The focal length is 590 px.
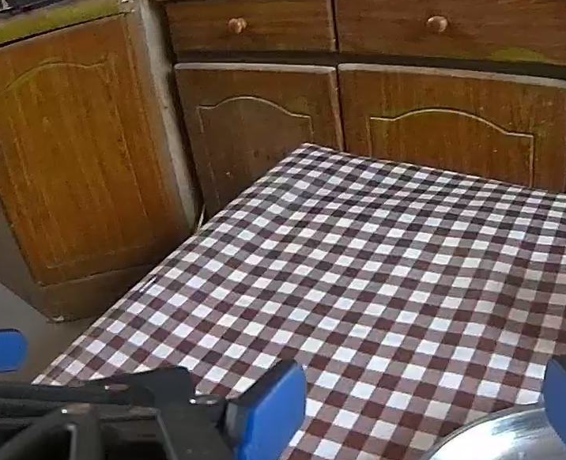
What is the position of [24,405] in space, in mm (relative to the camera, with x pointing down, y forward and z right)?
(41, 130, -65)

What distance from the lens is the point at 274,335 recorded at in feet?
1.693

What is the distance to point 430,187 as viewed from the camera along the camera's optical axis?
701 millimetres

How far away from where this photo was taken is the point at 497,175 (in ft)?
2.692

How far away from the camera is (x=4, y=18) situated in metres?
1.193

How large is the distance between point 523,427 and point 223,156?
888mm

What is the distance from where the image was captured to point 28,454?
8.1 centimetres

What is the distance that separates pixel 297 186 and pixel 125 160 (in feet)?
1.872

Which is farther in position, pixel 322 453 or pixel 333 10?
pixel 333 10

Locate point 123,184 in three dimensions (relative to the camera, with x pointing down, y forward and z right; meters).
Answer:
(-0.093, 1.212, -0.340)

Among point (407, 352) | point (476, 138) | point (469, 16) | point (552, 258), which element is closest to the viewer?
point (407, 352)

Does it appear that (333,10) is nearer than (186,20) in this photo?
Yes

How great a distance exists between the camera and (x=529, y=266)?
1.721 feet

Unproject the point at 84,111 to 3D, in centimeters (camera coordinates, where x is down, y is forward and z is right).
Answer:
(-23.0, 112.3, -40.6)

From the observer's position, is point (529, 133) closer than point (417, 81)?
Yes

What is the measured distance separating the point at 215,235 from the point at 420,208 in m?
0.235

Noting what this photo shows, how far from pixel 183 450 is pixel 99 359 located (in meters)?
0.472

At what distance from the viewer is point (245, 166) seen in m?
1.125

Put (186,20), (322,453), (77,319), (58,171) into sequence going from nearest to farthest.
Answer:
(322,453) < (186,20) < (58,171) < (77,319)

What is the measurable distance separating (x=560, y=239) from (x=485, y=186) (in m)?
0.150

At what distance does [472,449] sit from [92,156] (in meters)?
1.016

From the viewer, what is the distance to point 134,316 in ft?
1.841

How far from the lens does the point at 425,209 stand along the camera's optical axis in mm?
649
